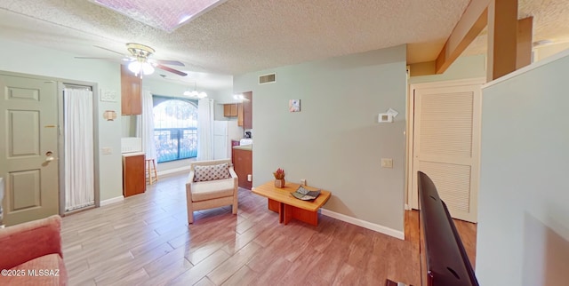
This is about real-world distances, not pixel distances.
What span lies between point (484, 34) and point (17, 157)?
230 inches

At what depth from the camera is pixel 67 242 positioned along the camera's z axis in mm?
2230

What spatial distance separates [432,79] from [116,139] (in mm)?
5367

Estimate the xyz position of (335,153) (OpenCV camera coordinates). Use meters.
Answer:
(0.76, 0.15, 2.86)

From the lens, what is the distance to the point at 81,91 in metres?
3.02

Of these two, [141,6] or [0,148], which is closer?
[141,6]

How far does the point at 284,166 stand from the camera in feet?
11.2

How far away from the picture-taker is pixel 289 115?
3.29 m

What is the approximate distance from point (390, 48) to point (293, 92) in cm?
146

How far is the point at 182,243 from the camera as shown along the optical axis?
2.26 metres

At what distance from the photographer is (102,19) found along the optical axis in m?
1.85

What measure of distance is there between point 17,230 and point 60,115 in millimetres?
2322

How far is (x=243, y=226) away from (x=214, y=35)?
242 cm

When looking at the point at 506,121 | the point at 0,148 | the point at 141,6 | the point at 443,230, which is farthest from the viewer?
the point at 0,148

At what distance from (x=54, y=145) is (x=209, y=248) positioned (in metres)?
2.81

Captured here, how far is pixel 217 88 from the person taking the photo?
19.9 ft

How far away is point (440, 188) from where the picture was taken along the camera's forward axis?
289 centimetres

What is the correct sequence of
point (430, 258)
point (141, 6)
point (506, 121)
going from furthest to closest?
point (141, 6), point (506, 121), point (430, 258)

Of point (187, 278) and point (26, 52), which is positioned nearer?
point (187, 278)

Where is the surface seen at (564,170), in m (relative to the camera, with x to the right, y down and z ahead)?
(0.72, 0.07, 0.50)

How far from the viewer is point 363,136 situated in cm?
262

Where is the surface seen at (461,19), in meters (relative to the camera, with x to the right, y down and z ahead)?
(1.62, -1.13, 1.76)
